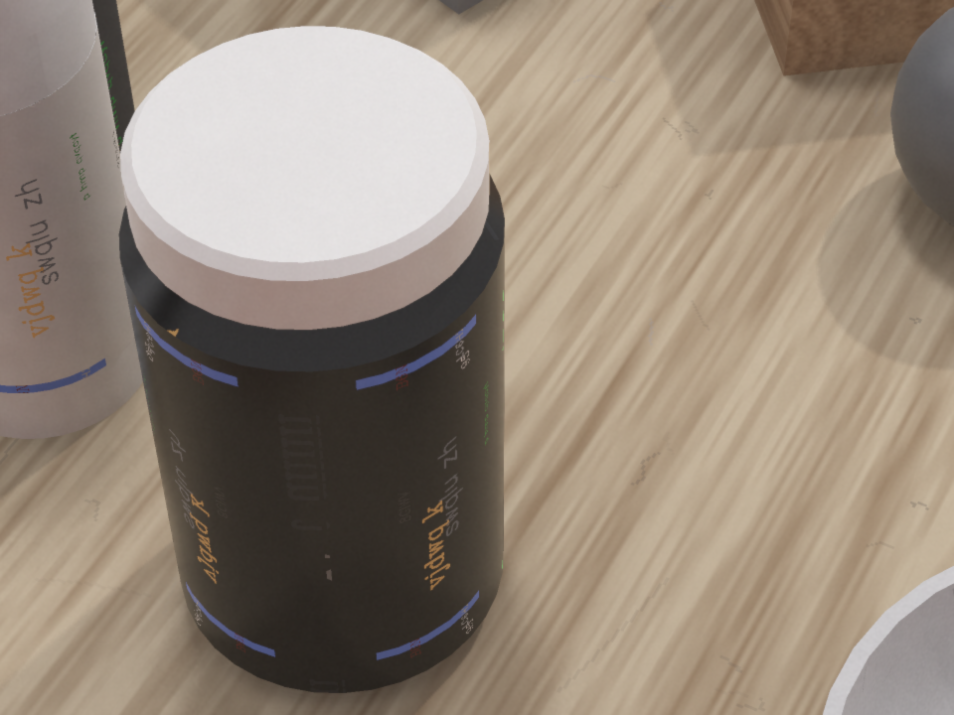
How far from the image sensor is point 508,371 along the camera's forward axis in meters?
0.472

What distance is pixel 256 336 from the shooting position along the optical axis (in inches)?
13.45

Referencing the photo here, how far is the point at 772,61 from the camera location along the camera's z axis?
1.767 ft

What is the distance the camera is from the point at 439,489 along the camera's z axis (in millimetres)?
376

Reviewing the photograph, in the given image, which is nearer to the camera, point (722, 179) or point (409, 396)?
point (409, 396)

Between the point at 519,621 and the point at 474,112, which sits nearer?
the point at 474,112

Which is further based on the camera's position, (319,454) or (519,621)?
(519,621)

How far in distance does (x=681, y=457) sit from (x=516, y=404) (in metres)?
0.037

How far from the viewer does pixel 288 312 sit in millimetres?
335

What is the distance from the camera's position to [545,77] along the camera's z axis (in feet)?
1.755

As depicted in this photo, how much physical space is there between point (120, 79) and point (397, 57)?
15.6cm

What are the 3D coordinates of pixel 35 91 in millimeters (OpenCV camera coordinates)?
(-80, -48, 394)

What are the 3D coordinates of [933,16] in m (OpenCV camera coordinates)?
(0.111, -0.083, 0.528)

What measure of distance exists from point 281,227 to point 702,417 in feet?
0.505

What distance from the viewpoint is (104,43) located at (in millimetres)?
486

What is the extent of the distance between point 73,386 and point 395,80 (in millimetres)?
129

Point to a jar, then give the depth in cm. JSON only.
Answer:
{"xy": [322, 351], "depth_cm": 34.1}

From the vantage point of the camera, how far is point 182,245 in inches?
13.13
